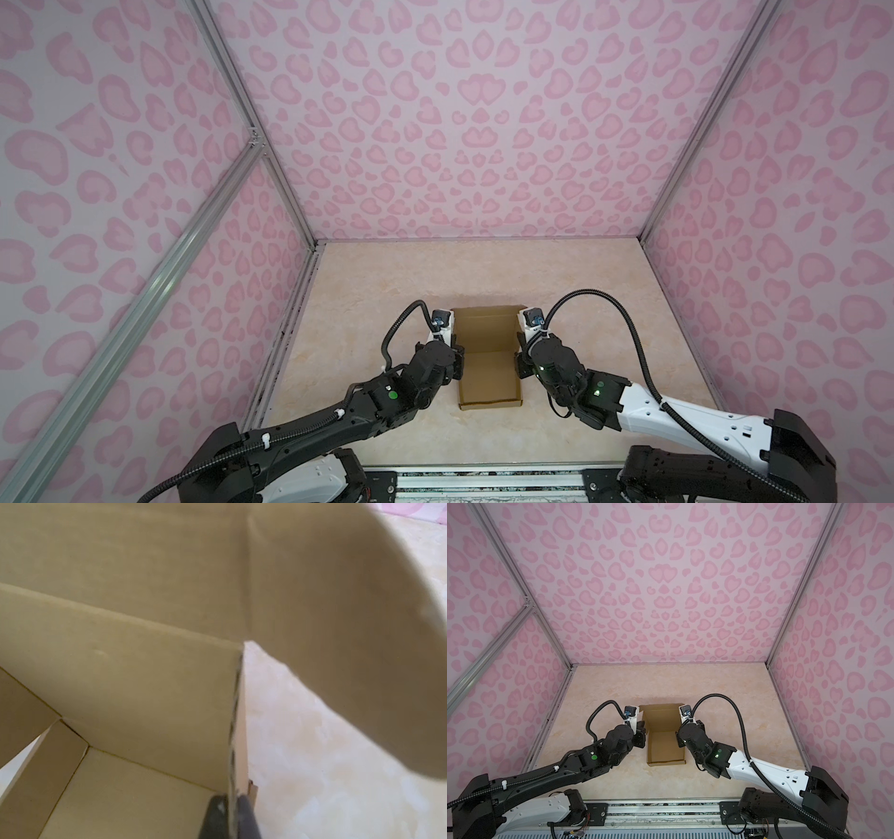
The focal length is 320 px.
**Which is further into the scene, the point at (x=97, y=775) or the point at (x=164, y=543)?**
The point at (x=97, y=775).

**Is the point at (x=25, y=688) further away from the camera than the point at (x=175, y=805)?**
Nope.

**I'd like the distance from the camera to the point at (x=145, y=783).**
0.266m.

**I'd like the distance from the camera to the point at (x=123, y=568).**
0.060m.

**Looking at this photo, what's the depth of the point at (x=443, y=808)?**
0.266m.

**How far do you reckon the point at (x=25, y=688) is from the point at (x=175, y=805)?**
0.136m.

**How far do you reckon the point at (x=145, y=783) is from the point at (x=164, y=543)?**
0.243m.

